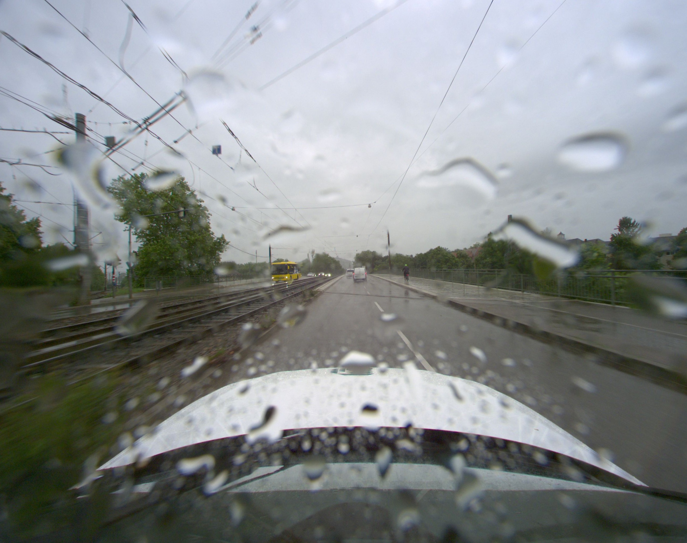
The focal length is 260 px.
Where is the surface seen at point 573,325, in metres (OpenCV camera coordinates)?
(5.45, 1.33, 6.23)

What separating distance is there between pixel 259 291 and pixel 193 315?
1206 cm

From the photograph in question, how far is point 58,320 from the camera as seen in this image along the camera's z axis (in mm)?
8187

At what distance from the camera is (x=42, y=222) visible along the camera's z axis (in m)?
32.4

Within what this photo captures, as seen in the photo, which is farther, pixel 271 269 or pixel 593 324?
pixel 271 269

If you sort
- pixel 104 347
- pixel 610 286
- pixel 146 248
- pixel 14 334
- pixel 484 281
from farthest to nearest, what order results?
pixel 146 248, pixel 484 281, pixel 610 286, pixel 14 334, pixel 104 347

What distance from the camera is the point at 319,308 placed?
10.8 m

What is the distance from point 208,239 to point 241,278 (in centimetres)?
1695

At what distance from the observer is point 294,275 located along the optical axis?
1732 inches

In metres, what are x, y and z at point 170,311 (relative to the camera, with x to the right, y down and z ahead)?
(-7.62, 1.75, 11.00)

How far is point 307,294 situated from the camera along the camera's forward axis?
1434 cm

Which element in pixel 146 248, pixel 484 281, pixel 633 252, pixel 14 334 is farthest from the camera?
pixel 633 252

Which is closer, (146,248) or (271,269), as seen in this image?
(146,248)

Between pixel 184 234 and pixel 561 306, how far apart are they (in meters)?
35.2

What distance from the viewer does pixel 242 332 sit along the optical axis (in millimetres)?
6391

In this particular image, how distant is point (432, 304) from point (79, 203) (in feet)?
64.0

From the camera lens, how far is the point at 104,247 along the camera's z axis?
19584mm

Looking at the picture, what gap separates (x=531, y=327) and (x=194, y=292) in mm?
26236

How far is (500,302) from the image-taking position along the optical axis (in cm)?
1056

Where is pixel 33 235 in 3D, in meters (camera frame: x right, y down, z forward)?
(-37.67, -4.08, 30.76)

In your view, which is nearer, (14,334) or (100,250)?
(14,334)

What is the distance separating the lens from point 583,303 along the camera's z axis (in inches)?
367

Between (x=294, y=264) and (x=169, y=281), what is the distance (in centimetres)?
1884
